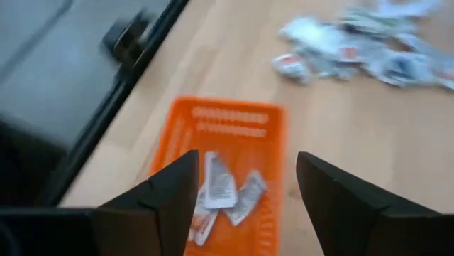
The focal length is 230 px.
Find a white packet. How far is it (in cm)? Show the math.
Pixel: (252, 189)
Endpoints: (230, 219), (261, 177)
Apparent span = sqrt((261 - 230)^2 + (219 - 177)^2) = 52 px
Actual span ≈ 5.2 cm
Distance = focal length * actual span / apparent span = 230 * 5.2 / 52 = 23.0 cm
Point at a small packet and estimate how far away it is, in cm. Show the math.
Pixel: (289, 65)
Endpoints: (274, 58), (309, 74)
Apparent span = sqrt((309 - 274)^2 + (74 - 58)^2) = 38 px
Actual span ≈ 5.1 cm
Distance = focal length * actual span / apparent span = 230 * 5.1 / 38 = 30.9 cm
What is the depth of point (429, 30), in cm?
31.0
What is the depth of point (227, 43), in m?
0.334
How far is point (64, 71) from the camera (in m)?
1.069
